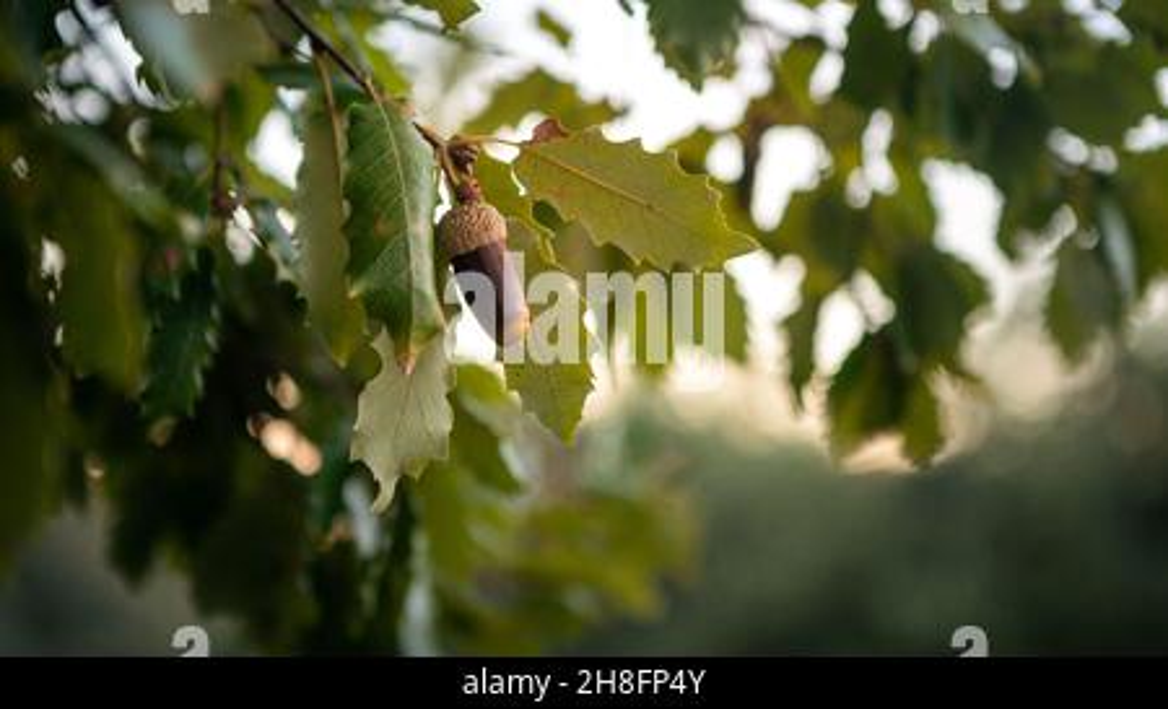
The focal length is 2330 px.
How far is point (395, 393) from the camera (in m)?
0.489
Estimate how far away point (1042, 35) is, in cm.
72.4
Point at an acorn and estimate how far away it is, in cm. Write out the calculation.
Location: (484, 266)
Edge pixels: (458, 185), (510, 344)
Apparent size = sqrt((510 - 458)^2 + (344 - 185)^2) = 167 px
Actual size ≈ 3.5 cm
Distance from the camera = focal length * actual size / apparent size = 2330 * 3.5 / 167 = 48.8 cm
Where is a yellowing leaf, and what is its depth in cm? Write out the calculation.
Location: (325, 235)
Edge pixels: (312, 102), (338, 362)
Apparent size = sqrt((338 - 312)^2 + (362 - 102)^2) = 261 px
Actual size ≈ 5.8 cm
Distance from the camera = focal length * actual size / apparent size = 2330 * 5.8 / 261 = 51.8 cm
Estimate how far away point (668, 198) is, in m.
0.518
